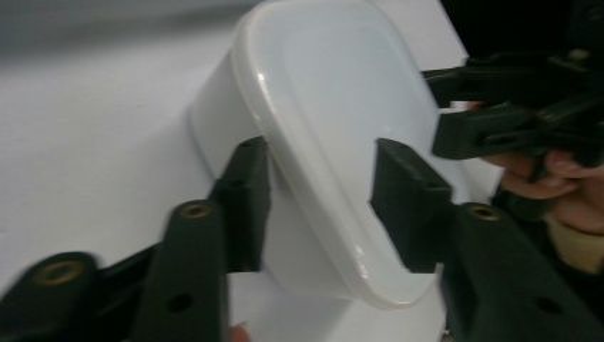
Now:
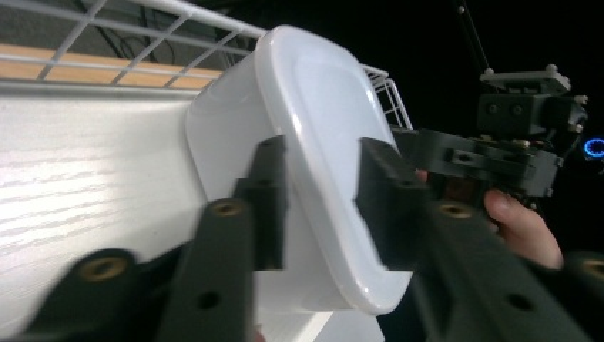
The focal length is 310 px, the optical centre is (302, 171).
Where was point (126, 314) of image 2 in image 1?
on the gripper
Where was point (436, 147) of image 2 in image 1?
moved
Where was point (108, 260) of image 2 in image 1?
on the gripper
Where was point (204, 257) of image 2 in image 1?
on the gripper
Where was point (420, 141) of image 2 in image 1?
moved
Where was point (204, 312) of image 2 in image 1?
on the gripper
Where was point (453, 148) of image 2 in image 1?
moved
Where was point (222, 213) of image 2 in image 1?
on the gripper
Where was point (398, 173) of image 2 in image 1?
on the gripper
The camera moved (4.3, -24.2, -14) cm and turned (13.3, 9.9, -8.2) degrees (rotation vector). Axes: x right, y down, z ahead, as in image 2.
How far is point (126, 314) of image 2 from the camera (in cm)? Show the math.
Match in image 1: it moves with the camera, so can't triangulate
Estimated depth ≈ 5.4 cm
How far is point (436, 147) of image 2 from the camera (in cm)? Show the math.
Match in image 1: it moved, so can't triangulate
Estimated depth ≈ 19.0 cm
